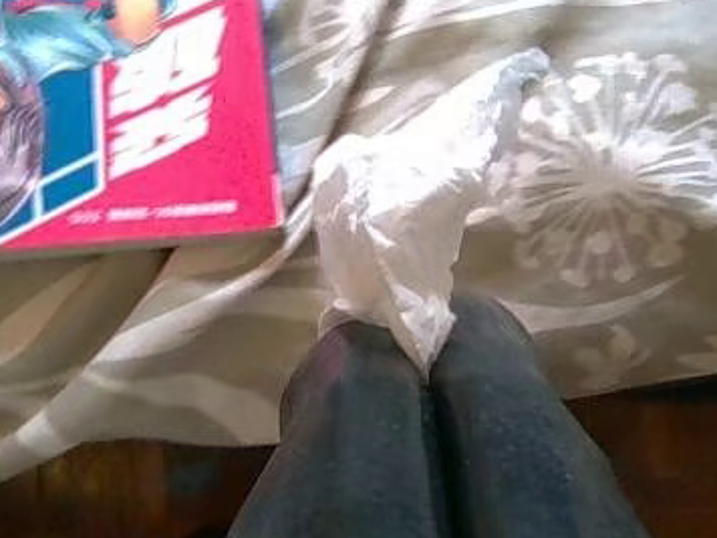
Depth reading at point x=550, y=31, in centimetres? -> I'd estimate 26.6 cm.
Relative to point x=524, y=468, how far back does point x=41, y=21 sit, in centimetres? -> By about 18.1 cm.
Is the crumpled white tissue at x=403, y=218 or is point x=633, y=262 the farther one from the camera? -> Point x=633, y=262 is further.
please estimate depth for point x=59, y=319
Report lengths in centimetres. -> Somewhere near 25.8 cm.
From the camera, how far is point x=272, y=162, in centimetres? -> That's 24.3 cm.
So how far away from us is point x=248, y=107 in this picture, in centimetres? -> It's 24.3 cm away.
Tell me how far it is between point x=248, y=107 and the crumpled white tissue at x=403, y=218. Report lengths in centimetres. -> ~16.7 cm
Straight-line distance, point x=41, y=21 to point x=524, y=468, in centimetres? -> They're about 22.7 cm apart.
